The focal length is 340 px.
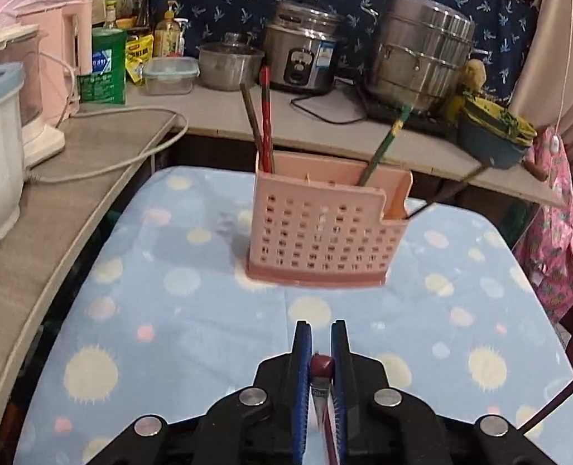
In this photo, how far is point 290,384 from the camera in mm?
82

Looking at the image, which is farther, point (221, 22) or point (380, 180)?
point (221, 22)

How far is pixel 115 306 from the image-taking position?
35.6 cm

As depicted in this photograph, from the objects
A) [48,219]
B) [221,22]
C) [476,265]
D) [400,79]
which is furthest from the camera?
[221,22]

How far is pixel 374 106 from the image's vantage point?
86.0cm

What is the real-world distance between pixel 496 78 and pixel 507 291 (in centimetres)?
93.3

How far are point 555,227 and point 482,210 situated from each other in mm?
275

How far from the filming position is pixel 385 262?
16.75 inches

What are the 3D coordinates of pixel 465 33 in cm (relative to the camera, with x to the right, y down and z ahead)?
(45.5, -53.3, 70.2)

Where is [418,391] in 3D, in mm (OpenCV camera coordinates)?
(140, 173, 324)

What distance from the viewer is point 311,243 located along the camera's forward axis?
39.0 cm

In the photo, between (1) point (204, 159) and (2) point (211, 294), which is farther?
(1) point (204, 159)

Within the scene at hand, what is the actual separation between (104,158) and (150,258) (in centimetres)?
19.5

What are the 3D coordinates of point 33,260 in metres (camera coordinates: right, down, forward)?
(-0.283, 0.029, 0.305)

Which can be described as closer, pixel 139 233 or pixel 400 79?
pixel 139 233

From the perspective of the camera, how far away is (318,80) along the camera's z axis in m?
0.92

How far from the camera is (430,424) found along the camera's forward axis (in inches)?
2.35

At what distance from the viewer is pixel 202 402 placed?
0.29m

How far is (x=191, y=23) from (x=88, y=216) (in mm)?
1022

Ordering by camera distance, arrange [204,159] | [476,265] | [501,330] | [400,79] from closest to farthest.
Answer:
1. [501,330]
2. [476,265]
3. [204,159]
4. [400,79]

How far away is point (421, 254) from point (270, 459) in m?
0.50

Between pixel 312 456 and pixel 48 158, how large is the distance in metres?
0.56

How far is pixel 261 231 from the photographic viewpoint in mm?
384
